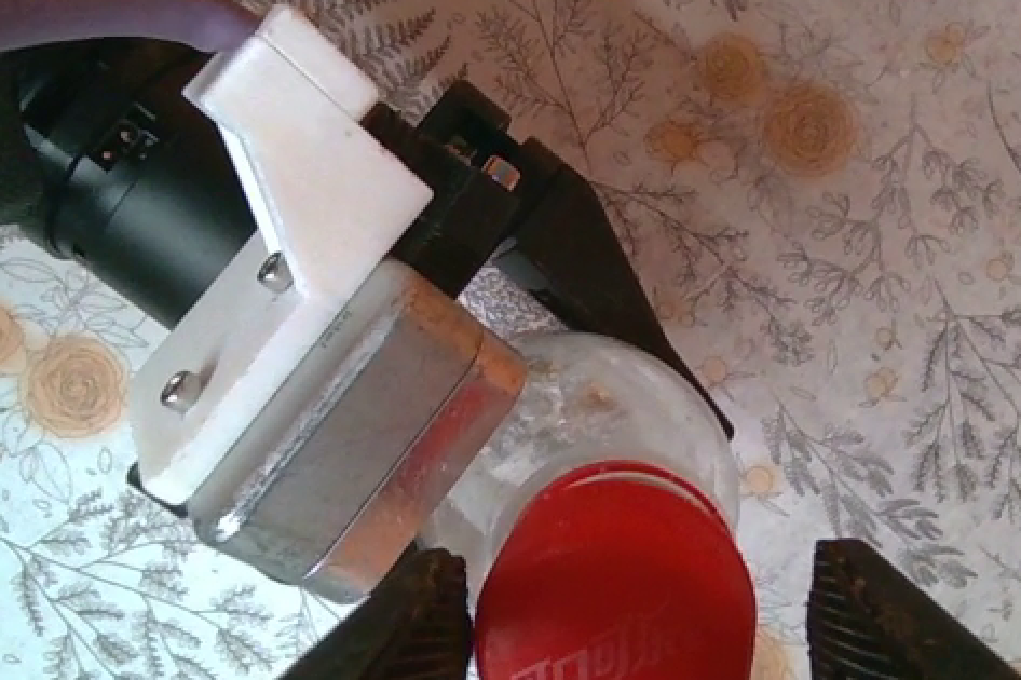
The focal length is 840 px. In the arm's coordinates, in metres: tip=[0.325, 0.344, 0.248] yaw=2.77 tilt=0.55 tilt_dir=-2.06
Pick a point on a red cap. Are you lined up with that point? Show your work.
Red cap: at (616, 622)
Spot straight below the gripper: (642, 585)
Error right in the picture ≈ -0.004 m
Error up in the picture ≈ -0.001 m
Picture right, in the arm's axes = (cos(yaw), sin(yaw)) = (cos(2.77), sin(2.77)) = (-0.932, 0.363)
Picture up, in the arm's axes = (-sin(yaw), cos(yaw)) = (-0.363, -0.932)
Move = error right · picture right + error up · picture up = -0.004 · (-0.932, 0.363) + (-0.001) · (-0.363, -0.932) = (0.004, -0.001) m
New position = tip + move = (0.325, 0.344) + (0.004, -0.001) = (0.329, 0.343) m
Distance to move = √(0.004² + (-0.001)²) = 0.004 m
Lined up (within 0.02 m)? 0.004 < 0.02, so yes
